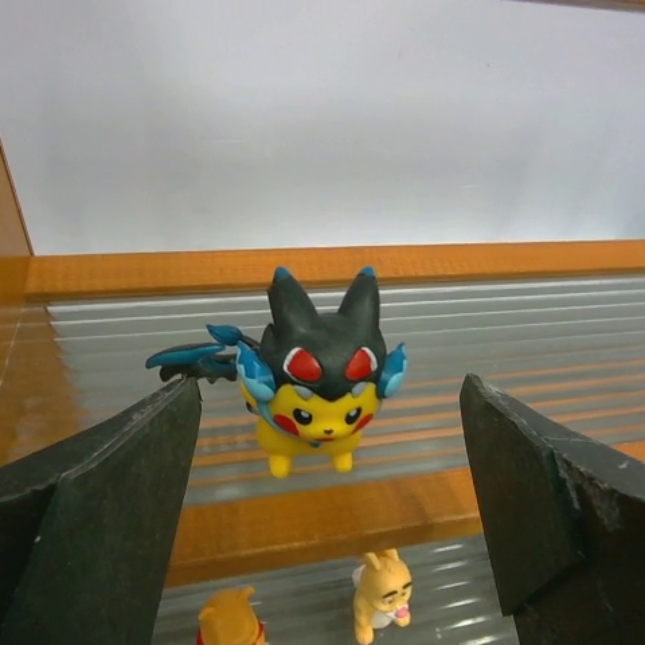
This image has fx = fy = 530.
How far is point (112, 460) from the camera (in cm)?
9.2
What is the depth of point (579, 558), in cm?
7.8
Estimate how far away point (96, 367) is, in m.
0.194
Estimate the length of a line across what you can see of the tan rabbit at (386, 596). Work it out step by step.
True span ≈ 2.7 cm
Opposite edges: (355, 596), (410, 596)
Apparent span = 410 - 355 = 55 px
